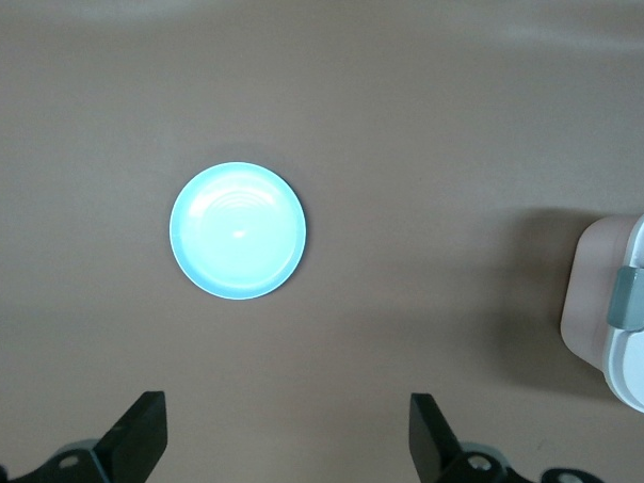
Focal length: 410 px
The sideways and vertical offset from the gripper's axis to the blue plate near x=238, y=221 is 9.4 centimetres to the left and 8.0 centimetres up.
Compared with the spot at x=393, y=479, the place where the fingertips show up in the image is higher.
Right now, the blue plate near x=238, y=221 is 43.0 centimetres from the gripper tips.
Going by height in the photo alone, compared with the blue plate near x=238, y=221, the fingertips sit lower.
